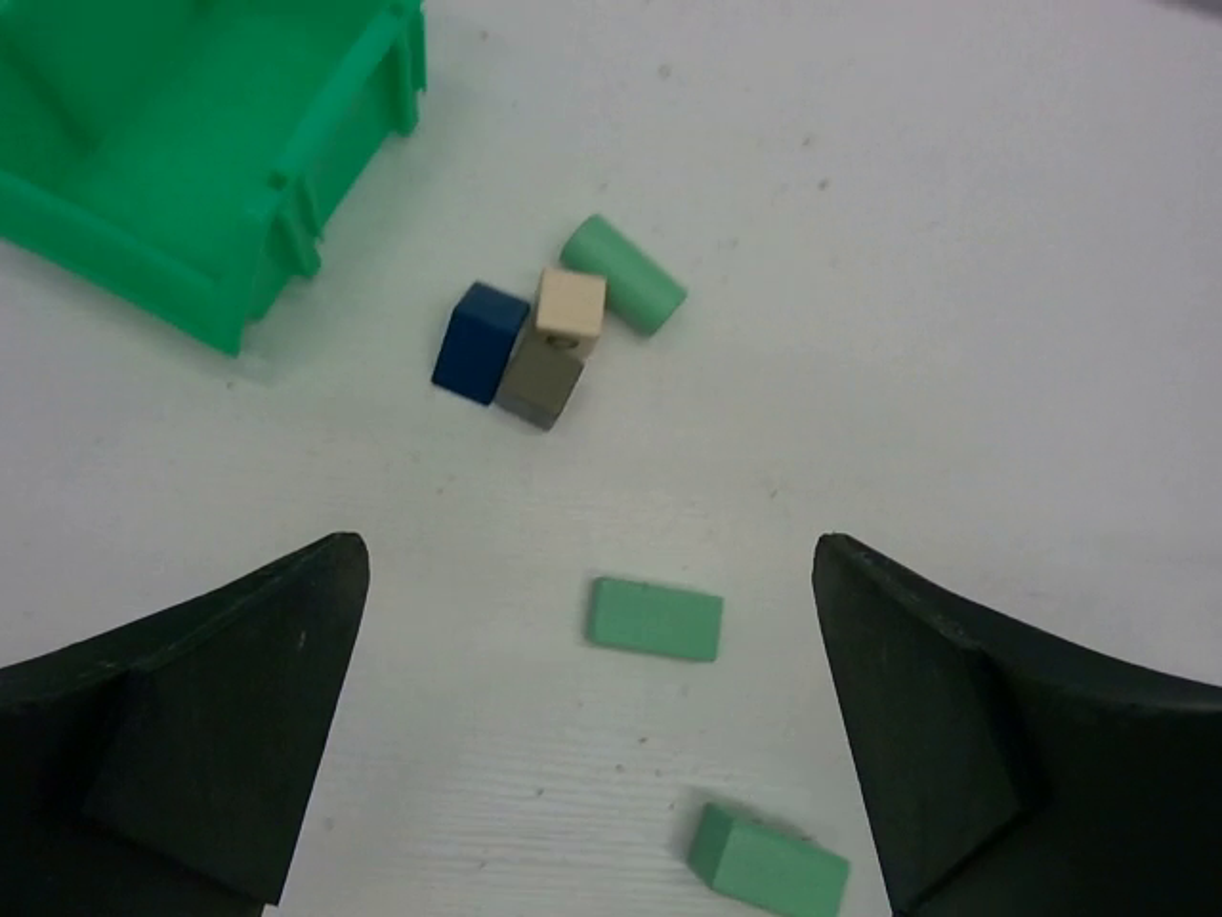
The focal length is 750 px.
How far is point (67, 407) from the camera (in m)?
0.301
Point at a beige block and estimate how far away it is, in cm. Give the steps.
Location: (571, 306)
Edges: (563, 349), (576, 274)
Size in pixels = sqrt((576 - 563)**2 + (349 - 274)**2) = 76 px
Actual size ~ 3.4 cm
Distance = focal length * actual size / size in pixels = 750 * 3.4 / 76 = 33.6 cm
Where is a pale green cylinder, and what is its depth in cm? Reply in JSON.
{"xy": [627, 274], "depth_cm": 34.5}
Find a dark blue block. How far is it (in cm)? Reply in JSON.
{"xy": [478, 339], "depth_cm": 32.5}
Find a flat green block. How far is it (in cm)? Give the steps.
Location: (655, 618)
Edges: (588, 609), (720, 630)
Size in pixels = sqrt((720 - 588)**2 + (630 - 609)**2) = 134 px
Actual size ~ 6.1 cm
Distance = focal length * actual size / size in pixels = 750 * 6.1 / 134 = 34.1 cm
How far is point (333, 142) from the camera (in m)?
0.296
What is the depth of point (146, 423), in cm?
30.7
